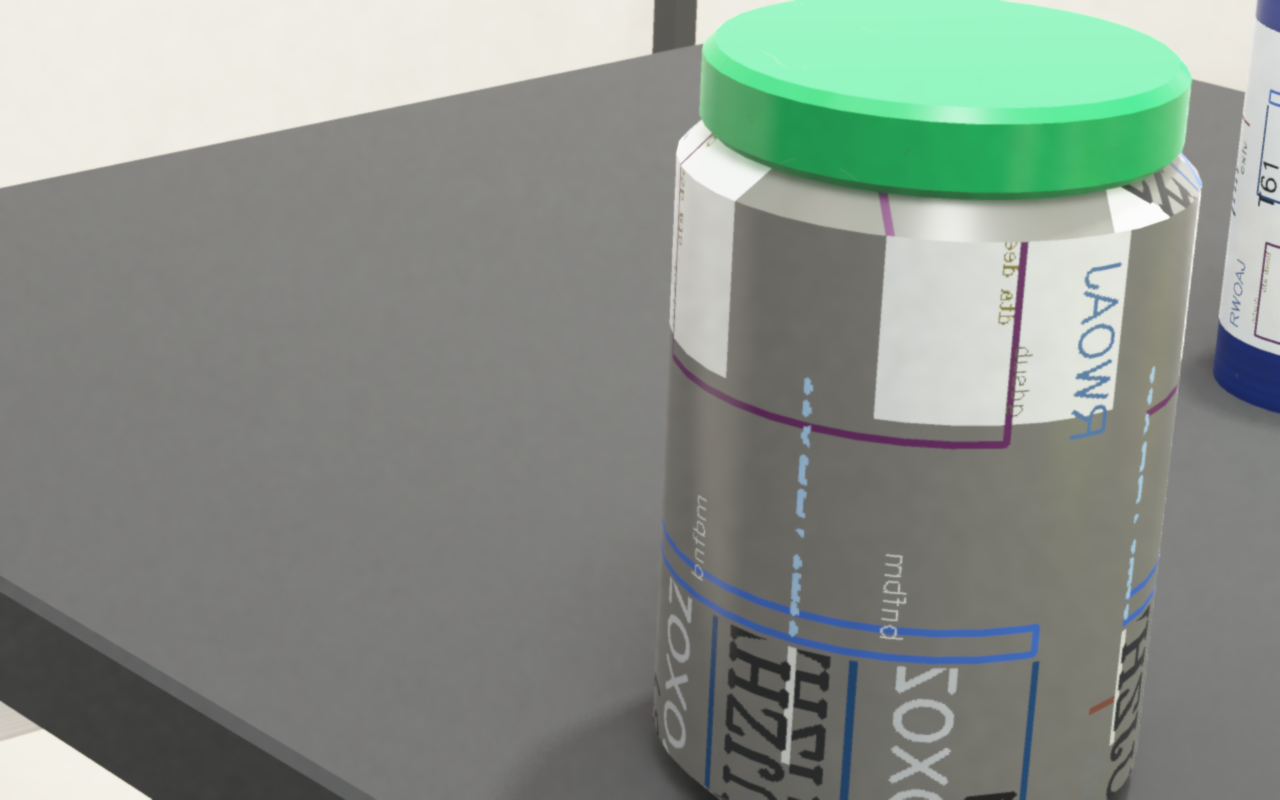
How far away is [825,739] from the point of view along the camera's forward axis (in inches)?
18.19

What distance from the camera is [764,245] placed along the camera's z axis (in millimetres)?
440

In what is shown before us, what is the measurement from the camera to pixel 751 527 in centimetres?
45.8

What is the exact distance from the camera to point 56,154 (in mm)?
3027

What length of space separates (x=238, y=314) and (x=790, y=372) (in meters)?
0.304

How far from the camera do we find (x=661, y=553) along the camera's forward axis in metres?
0.492

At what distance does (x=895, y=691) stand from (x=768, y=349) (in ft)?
0.201

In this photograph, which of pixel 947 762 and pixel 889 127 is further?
pixel 947 762

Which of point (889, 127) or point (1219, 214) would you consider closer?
point (889, 127)

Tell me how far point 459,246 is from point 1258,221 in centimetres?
22.8

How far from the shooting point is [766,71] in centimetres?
44.1

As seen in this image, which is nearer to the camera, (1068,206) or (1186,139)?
(1068,206)

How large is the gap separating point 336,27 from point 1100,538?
281.3 centimetres

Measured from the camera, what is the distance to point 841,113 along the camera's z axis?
1.406ft

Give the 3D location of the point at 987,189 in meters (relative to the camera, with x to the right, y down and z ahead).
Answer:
(0.054, -0.033, 0.428)

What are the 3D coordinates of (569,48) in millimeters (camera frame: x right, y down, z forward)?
(-87, -436, 3417)

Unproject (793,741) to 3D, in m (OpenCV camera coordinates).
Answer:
(0.026, 0.058, 0.465)

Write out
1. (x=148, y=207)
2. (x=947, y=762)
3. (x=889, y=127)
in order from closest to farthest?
(x=889, y=127) < (x=947, y=762) < (x=148, y=207)

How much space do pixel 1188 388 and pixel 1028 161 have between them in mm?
278

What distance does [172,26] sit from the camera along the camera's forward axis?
3066 millimetres

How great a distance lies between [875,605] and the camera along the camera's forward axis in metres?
0.451

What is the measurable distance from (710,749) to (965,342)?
0.092 meters

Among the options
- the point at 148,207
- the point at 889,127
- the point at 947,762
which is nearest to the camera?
the point at 889,127
